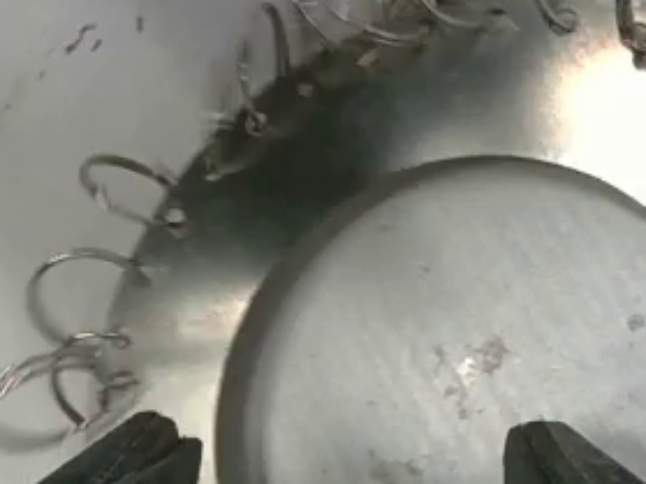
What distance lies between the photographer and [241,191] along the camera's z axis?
191mm

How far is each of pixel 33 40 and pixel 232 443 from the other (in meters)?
0.10

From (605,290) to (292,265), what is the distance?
0.06 meters

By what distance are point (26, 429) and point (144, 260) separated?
43mm

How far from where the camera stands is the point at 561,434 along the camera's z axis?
5.04 inches

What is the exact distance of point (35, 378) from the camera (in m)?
0.21

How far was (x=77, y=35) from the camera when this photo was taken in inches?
8.69

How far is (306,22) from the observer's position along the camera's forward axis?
192 mm

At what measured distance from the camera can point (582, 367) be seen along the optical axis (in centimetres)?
15.2

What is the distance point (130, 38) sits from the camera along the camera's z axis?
213mm

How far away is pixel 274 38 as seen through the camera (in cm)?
19.5

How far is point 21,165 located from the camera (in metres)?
0.22

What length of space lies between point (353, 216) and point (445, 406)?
0.04 metres

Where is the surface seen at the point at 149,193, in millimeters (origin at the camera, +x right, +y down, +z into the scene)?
(-34, -9, 202)

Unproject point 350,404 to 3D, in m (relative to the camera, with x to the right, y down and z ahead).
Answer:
(0.005, 0.028, 0.170)

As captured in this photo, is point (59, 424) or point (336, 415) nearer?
point (336, 415)

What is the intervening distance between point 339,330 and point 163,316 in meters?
0.04

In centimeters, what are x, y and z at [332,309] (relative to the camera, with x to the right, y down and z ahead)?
(0.2, 1.2, 17.6)
